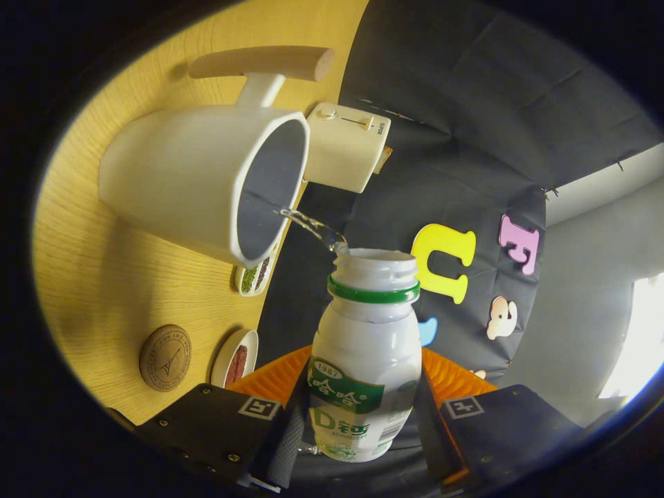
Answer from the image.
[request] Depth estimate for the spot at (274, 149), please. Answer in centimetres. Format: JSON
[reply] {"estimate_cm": 10.3}
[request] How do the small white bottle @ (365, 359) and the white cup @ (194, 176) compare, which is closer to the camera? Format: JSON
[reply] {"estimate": "white cup"}
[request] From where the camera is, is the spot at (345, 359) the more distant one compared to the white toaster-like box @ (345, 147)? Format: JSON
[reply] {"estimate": false}
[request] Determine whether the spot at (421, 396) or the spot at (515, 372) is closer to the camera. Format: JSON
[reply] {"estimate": "spot at (421, 396)"}
